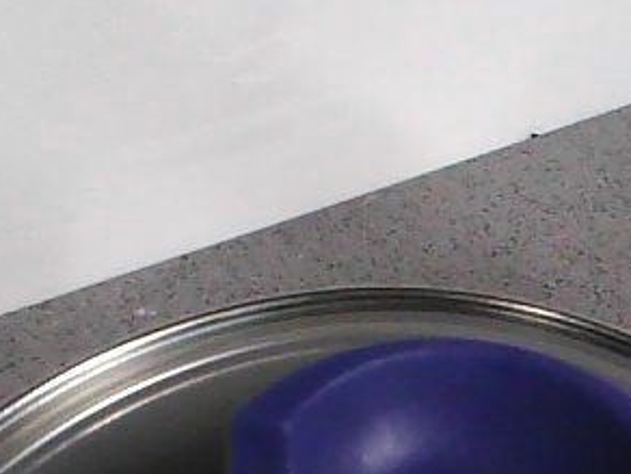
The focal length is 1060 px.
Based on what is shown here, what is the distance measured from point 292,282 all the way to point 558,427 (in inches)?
11.16

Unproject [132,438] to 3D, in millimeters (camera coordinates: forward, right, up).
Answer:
(183, -30, -34)

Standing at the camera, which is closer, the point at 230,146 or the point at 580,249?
the point at 230,146

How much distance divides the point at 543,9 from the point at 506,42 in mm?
20

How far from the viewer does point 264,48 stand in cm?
37.2

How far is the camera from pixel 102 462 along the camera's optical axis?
0.179m

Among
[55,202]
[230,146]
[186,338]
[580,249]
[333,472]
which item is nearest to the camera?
[333,472]

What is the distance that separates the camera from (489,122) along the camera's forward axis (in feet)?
1.507

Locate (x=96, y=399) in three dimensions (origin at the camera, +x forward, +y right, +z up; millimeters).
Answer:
(184, -36, -27)

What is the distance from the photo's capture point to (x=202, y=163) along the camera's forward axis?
0.386m

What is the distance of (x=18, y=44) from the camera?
328 millimetres

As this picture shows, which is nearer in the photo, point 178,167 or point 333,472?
point 333,472

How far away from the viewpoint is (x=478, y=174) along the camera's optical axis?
45.5cm

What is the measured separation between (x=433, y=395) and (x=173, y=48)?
0.828 ft

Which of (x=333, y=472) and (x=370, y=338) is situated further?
(x=370, y=338)

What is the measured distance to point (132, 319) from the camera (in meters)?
0.379

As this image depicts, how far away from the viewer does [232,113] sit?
0.381 meters

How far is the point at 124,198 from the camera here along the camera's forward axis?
377 millimetres

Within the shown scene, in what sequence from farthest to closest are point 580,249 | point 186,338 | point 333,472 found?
point 580,249, point 186,338, point 333,472

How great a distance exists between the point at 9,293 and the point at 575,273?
8.19 inches

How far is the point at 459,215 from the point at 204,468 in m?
0.270

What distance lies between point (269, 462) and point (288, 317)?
86 millimetres

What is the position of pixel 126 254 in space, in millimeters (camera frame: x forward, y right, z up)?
(391, -66, -7)
